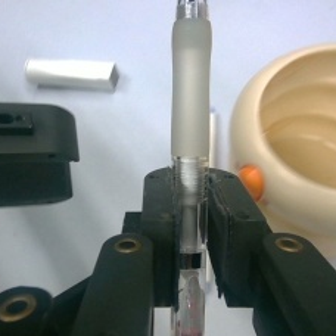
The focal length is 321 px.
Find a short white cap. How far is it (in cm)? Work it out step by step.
Location: (71, 76)
Edge pixels: (25, 70), (119, 78)
Size in pixels = sqrt((119 - 25)^2 + (78 - 70)^2) = 94 px
Actual size: about 9.0 cm
Distance from the camera = focal length * actual size / size in pixels = 321 * 9.0 / 94 = 30.7 cm
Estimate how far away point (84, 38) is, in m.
0.336
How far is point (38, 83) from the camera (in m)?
0.313
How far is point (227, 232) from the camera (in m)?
0.077
